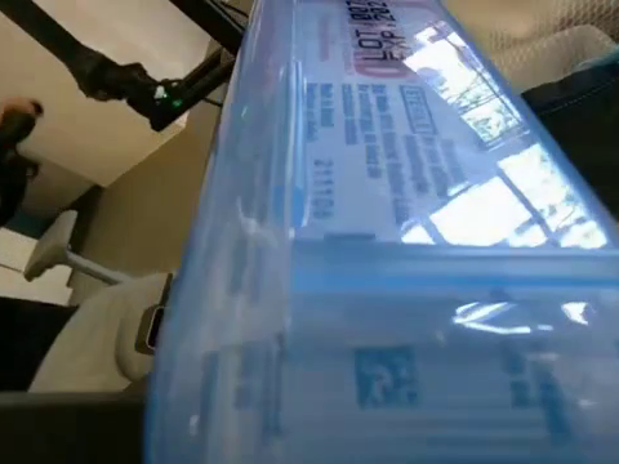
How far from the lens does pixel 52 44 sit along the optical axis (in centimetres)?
66.3

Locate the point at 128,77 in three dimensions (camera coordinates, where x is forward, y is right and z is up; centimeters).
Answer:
(71.8, -31.5, 26.7)

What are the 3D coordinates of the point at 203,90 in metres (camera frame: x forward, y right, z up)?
(0.751, -0.192, 0.255)

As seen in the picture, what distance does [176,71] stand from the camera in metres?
2.805

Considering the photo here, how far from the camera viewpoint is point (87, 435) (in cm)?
3.5

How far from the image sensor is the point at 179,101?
30.26 inches

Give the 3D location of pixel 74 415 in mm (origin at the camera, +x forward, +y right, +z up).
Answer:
(35, -20, -16)

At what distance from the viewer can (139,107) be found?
754mm

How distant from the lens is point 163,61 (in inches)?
108.22

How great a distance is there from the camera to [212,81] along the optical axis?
2.397ft

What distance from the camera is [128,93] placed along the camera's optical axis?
72.7 cm

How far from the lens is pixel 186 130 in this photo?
2863mm
